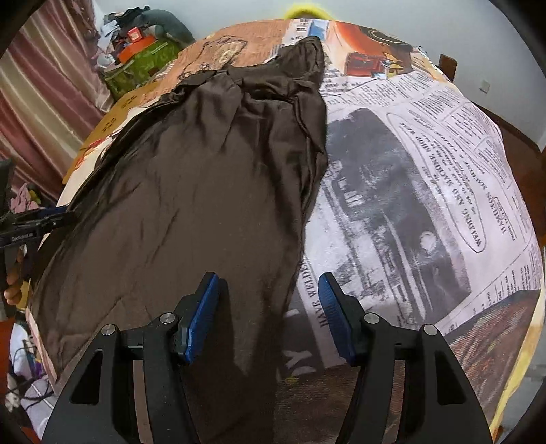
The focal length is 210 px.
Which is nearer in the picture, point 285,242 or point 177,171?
point 285,242

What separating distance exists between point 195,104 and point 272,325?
0.24m

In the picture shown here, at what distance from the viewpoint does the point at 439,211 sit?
4.17 inches

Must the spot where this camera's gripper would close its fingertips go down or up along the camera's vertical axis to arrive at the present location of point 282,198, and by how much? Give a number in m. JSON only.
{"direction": "up", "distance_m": 0.056}

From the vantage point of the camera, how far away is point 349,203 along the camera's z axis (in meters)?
0.14

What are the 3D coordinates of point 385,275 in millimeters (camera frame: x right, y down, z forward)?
(72, 29, 112)

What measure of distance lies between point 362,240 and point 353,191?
36mm

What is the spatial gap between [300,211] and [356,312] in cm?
7.4

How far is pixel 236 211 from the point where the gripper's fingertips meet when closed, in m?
0.05

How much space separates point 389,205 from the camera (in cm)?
12.3

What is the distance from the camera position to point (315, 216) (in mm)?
140

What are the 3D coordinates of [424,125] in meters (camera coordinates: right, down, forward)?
(0.139, -0.090, 0.130)

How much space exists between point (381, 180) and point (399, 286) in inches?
2.87

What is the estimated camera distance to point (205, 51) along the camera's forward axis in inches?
18.06

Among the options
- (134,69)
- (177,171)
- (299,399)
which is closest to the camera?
(299,399)

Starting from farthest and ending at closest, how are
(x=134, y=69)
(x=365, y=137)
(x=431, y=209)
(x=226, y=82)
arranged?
1. (x=134, y=69)
2. (x=226, y=82)
3. (x=365, y=137)
4. (x=431, y=209)

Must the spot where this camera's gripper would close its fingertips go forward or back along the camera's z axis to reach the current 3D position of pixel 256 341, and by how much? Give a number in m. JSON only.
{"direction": "back", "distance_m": 0.026}

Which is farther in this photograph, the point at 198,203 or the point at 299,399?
the point at 198,203

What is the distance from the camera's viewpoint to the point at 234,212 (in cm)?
14.3

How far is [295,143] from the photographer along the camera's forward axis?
14.8 centimetres

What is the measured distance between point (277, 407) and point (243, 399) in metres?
0.02

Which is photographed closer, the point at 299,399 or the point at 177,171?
the point at 299,399

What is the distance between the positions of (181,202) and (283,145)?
0.09m

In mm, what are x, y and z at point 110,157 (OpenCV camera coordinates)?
(-196, -88, 199)

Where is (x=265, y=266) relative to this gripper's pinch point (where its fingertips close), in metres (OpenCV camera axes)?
(-0.002, -0.013, -0.005)

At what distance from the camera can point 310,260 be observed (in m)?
0.13

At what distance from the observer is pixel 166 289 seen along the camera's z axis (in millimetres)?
129
